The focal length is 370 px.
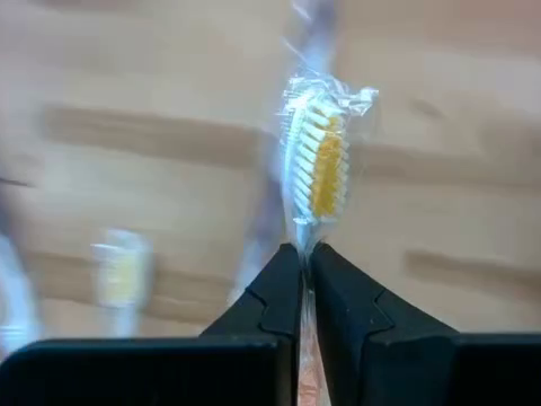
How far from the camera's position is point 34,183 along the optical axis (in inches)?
7.32

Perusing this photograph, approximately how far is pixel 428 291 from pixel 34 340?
7.90 inches

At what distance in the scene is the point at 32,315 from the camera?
19.3cm

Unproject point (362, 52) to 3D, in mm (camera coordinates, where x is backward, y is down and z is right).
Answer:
(-156, -65, 39)

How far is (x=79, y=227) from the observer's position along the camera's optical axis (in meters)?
0.185

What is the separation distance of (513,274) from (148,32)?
19.6 centimetres

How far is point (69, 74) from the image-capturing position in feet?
0.581

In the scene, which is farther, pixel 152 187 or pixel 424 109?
pixel 152 187

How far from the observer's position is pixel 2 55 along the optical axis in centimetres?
18.1

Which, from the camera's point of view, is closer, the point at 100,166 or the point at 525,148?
the point at 525,148

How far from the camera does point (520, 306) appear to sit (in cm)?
15.7

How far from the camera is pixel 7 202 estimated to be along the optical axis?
0.620 ft

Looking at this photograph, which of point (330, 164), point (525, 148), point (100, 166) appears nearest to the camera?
point (330, 164)

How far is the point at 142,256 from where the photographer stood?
18.1 cm

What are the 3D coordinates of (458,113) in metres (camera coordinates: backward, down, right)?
(-0.153, -0.038, 0.079)

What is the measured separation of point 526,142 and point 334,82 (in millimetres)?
84

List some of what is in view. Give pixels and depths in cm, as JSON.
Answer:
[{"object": "toothbrush", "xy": [316, 169], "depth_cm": 10.1}]

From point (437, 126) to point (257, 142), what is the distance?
7.8 centimetres
